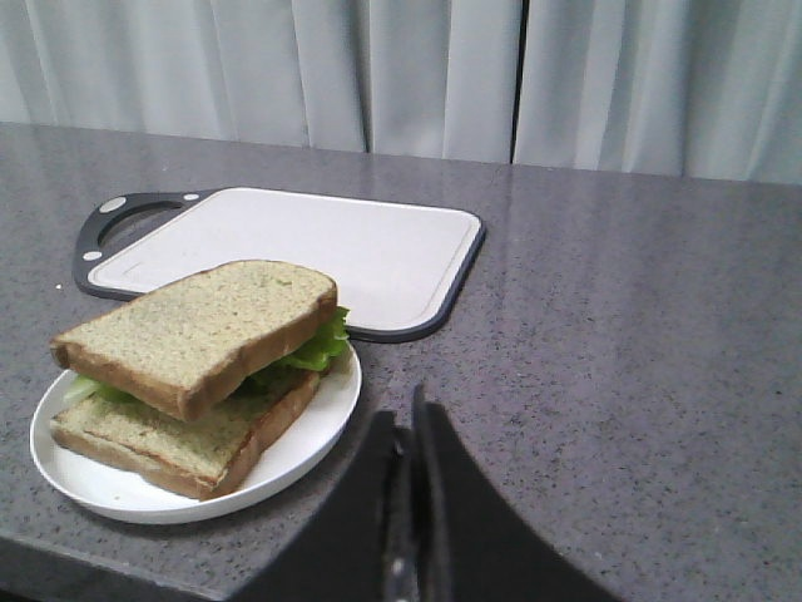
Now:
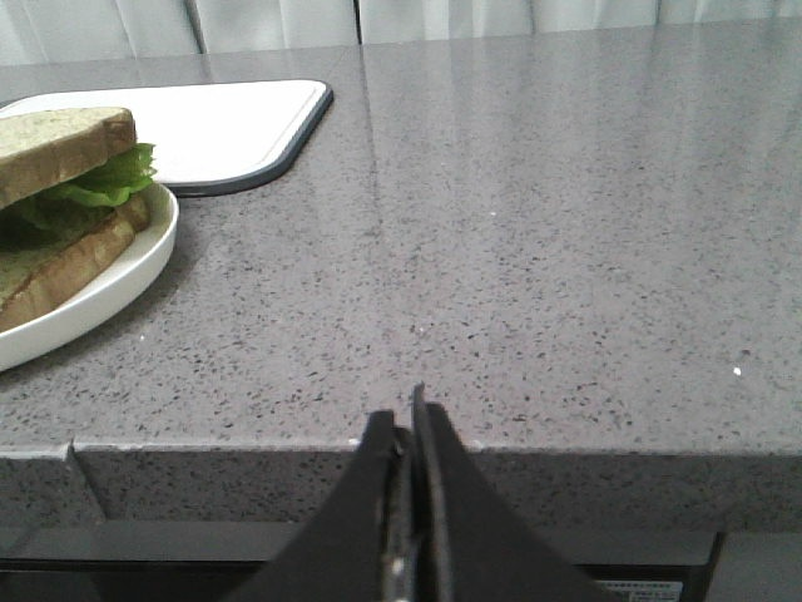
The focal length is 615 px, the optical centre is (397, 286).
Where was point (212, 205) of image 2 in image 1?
[380, 353]
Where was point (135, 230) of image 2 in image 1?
[320, 377]
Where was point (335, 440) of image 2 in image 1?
out of view
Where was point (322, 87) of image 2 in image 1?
[476, 222]
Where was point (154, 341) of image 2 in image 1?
hidden
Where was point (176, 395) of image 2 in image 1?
hidden
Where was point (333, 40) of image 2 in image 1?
[488, 156]
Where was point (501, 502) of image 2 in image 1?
on the gripper
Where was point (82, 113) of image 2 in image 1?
[297, 276]
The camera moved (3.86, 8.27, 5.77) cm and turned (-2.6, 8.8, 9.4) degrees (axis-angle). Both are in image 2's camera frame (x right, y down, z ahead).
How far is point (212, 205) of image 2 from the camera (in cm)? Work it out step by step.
In image 1: (380, 353)
Lens distortion: small
With the camera's turn undone = (380, 353) rotated by (2.6, -8.8, -9.4) degrees = (294, 335)
Disparity in y = 335 - 205 = 130 px
Pixels from centre = 335 - 286 = 49 px
Depth = (focal length · move down - pixels from centre · move ahead) / disparity = (615 · 8.27 - 49 · 5.77) / 130 = (5086.05 - 282.73) / 130 = 4803.32 / 130 = 36.9 cm
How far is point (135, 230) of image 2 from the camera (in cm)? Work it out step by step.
In image 1: (320, 377)
Lens distortion: small
With the camera's turn undone = (320, 377) rotated by (2.6, -8.8, -9.4) degrees = (237, 370)
Disparity in y = 370 - 230 = 140 px
Pixels from centre = 370 - 286 = 84 px
Depth = (focal length · move down - pixels from centre · move ahead) / disparity = (615 · 8.27 - 84 · 5.77) / 140 = (5086.05 - 484.68) / 140 = 4601.37 / 140 = 32.9 cm
